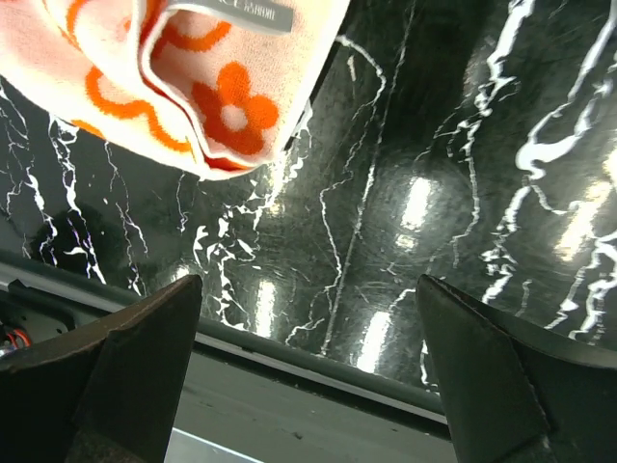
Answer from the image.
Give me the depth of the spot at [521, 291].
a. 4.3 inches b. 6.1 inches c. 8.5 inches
c.
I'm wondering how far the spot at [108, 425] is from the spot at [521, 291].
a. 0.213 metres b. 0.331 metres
a.
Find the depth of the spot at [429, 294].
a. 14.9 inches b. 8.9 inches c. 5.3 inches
c.
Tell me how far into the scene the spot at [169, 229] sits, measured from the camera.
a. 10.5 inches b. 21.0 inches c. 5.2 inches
a.
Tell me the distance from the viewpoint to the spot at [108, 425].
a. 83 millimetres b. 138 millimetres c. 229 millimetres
a.
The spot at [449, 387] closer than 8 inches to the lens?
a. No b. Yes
b.
